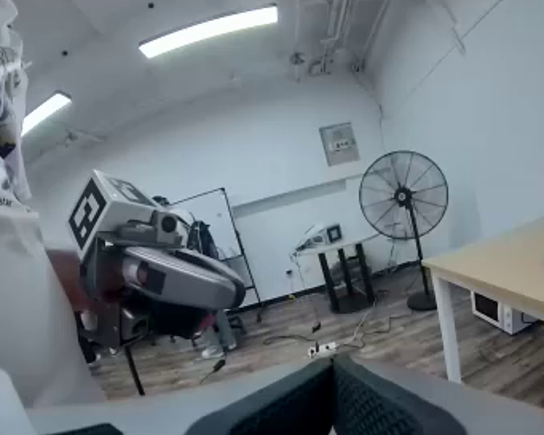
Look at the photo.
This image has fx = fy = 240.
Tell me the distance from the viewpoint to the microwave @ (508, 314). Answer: around 94.0 cm
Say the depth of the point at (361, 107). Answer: around 313.1 cm
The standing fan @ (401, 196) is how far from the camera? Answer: around 189.9 cm
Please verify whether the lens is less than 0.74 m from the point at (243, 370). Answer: no
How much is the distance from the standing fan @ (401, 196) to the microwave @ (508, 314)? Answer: around 127.6 cm
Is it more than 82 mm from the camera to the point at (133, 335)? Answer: yes
